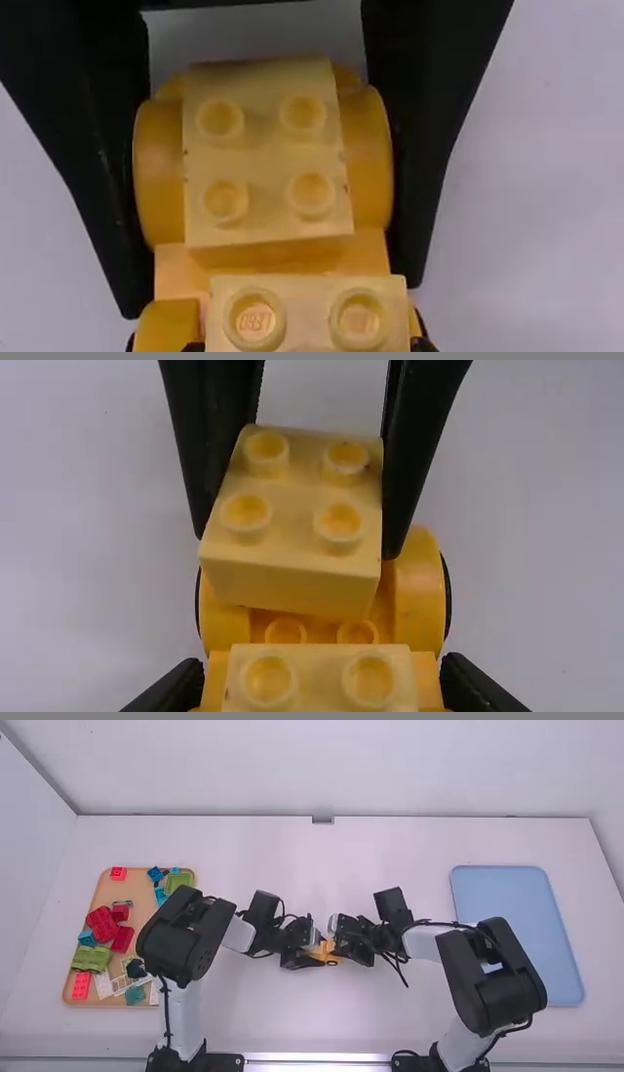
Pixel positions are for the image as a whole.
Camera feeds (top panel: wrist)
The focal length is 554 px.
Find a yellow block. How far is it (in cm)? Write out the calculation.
Position in the image: (267, 151)
Endpoints: (184, 159), (343, 147)
Span in pixels = sqrt((343 - 184)^2 + (159 - 147)^2) = 159 px
Actual span ≈ 3.1 cm
Distance from the camera = focal length * actual span / span in pixels = 554 * 3.1 / 159 = 10.8 cm
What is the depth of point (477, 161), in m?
0.153
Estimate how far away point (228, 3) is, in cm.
13.9
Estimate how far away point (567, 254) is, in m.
0.142
